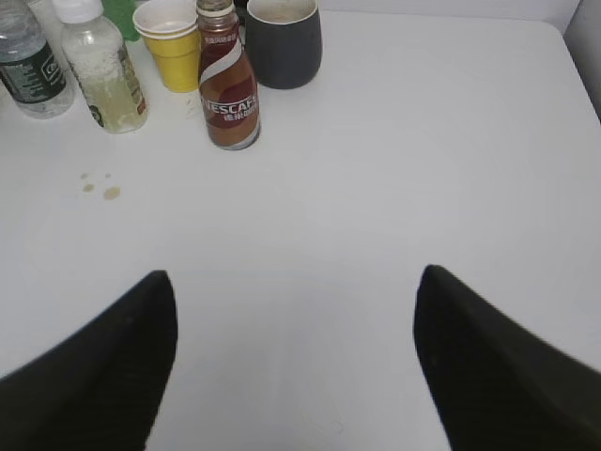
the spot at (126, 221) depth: 42.1 cm
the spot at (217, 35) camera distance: 38.7 cm
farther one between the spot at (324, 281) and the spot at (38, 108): the spot at (38, 108)
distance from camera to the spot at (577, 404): 6.4 cm
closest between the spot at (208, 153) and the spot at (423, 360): the spot at (423, 360)
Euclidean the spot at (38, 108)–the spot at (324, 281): 35.6 cm
